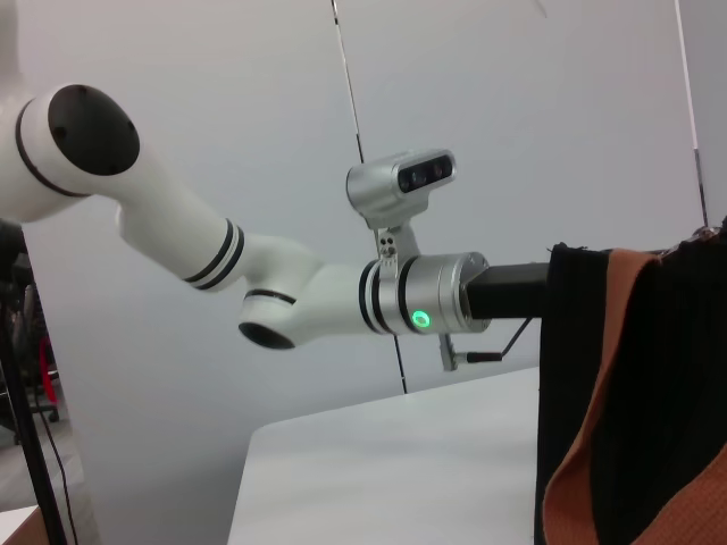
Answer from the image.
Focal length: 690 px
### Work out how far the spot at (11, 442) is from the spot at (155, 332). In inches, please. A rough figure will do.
91

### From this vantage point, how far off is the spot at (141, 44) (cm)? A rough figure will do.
78

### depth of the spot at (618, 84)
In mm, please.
838

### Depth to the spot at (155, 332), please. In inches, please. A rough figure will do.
32

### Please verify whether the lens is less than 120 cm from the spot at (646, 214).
Yep

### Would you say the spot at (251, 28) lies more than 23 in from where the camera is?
Yep

